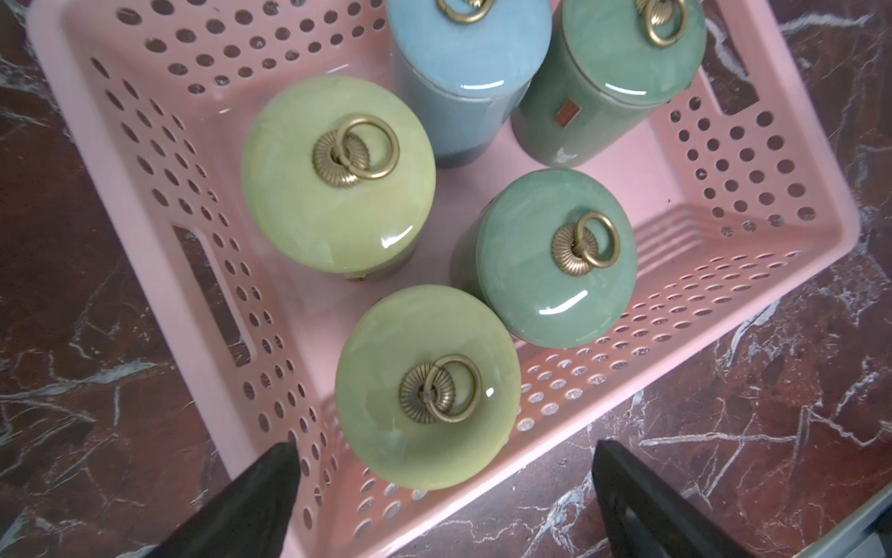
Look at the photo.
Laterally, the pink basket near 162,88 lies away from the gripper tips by 6 inches to the left.
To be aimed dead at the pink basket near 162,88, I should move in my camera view up.
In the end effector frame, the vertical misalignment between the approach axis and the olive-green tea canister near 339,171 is 3 inches up.
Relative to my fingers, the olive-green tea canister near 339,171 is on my left.
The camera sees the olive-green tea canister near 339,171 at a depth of 5 inches.
